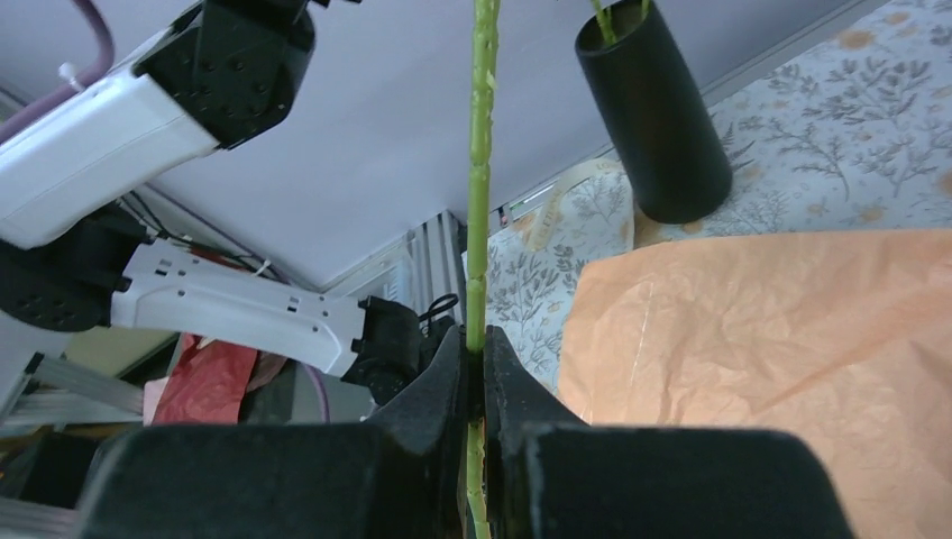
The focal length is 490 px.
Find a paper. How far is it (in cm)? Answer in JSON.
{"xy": [778, 331], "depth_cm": 37.4}
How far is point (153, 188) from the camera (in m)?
0.67
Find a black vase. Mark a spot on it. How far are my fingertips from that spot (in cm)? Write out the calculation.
Where the fingertips would meet: pixel (477, 334), depth ≈ 14.9 cm
Black vase: pixel (646, 92), depth ≈ 40.0 cm
Ahead = object depth - fingertip depth = 40.0 - 14.9 = 25.1 cm
Right of the fingertips ≈ 13.8 cm
Down from the fingertips ≈ -16.9 cm
Total distance = √(ahead² + right² + down²) = √(25.1² + 13.8² + (-16.9)²) = 33.3 cm
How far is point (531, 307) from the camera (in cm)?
56.3
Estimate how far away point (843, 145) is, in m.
0.46
